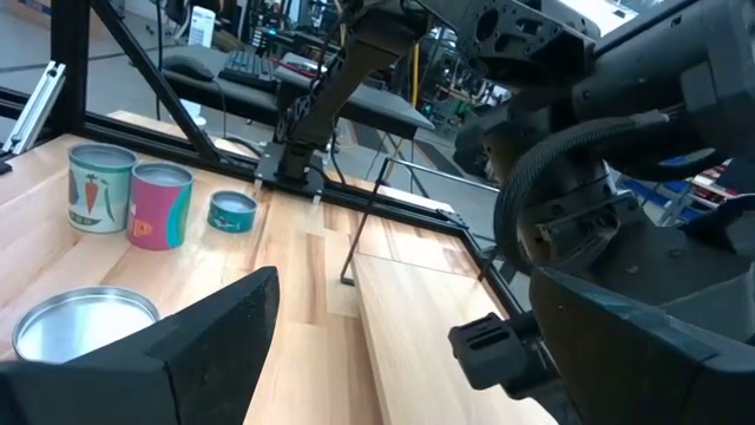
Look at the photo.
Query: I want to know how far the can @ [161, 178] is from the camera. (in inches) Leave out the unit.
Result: 17.1
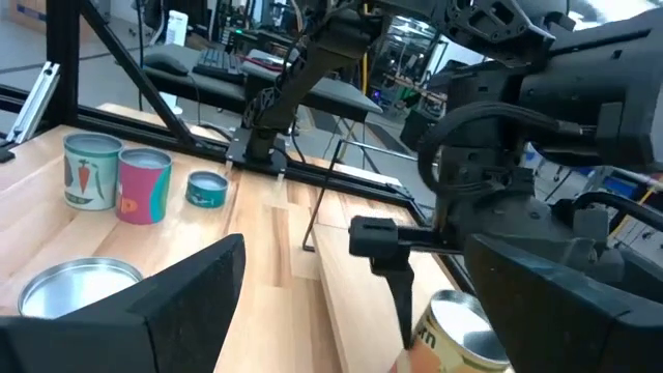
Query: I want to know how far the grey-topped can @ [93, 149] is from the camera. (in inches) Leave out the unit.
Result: 16.3
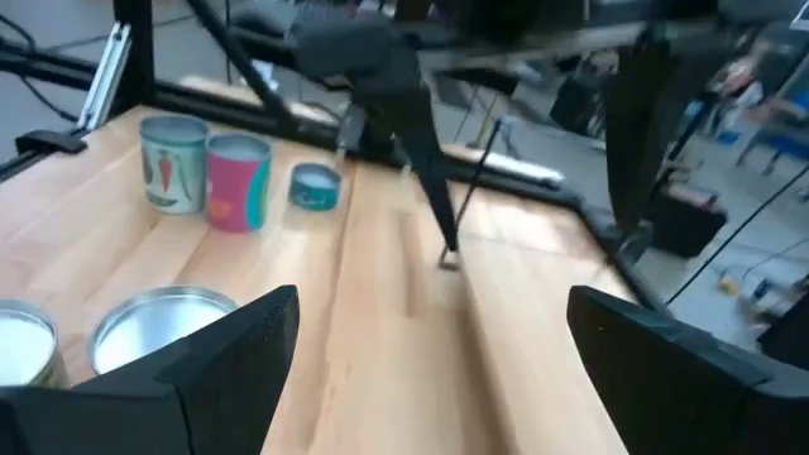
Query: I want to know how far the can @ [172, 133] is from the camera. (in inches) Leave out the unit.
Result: 15.6
